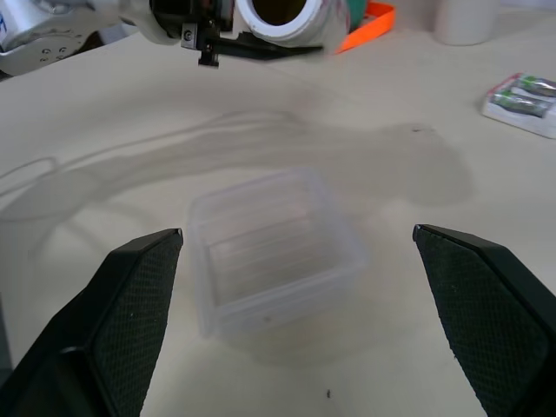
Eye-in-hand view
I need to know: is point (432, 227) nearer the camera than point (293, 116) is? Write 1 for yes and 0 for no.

1

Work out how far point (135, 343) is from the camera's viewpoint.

69 mm

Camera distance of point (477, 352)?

72 mm

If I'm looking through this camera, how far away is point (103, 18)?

256 mm

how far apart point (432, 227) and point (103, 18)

279 mm

